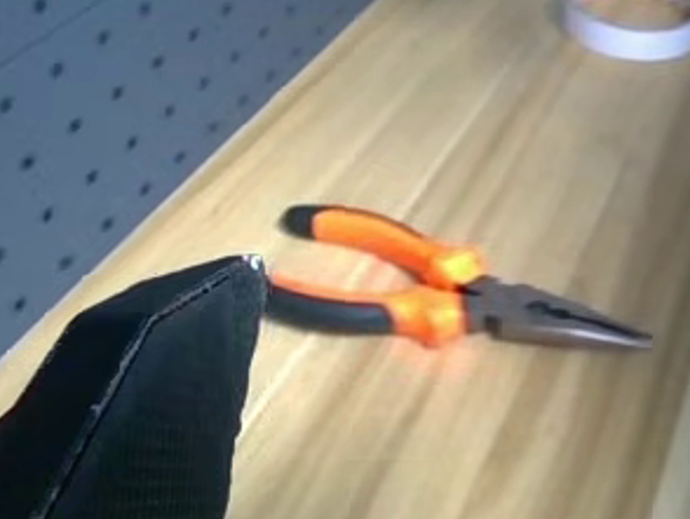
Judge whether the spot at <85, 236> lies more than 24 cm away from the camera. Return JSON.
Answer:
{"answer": true}
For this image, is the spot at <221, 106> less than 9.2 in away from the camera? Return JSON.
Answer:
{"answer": false}
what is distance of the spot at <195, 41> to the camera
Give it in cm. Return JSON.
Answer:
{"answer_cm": 40.2}
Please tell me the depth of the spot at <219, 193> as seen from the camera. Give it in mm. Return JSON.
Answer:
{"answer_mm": 409}
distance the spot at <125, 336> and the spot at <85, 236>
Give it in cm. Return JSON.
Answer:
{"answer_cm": 31.0}
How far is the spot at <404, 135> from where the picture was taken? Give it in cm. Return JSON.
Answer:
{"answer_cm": 43.1}
